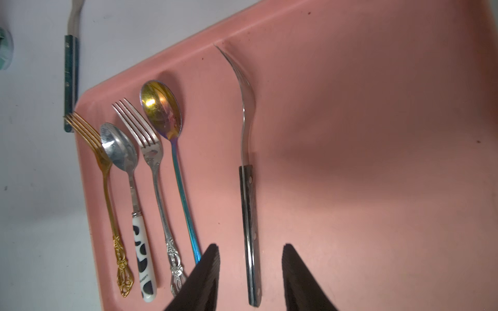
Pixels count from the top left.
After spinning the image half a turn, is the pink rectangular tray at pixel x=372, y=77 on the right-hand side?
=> no
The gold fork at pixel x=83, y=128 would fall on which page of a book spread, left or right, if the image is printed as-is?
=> left
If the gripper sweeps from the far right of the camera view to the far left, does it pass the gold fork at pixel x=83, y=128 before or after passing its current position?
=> after
